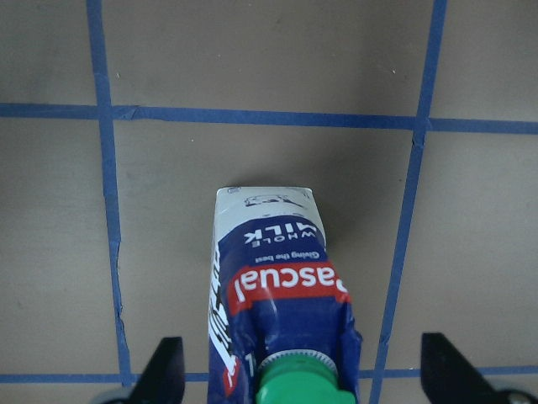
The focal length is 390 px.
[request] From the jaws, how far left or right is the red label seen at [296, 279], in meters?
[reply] 0.002m to the left or so.
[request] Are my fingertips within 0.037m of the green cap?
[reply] yes
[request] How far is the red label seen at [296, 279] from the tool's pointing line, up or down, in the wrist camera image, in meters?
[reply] You need 0.029m up.
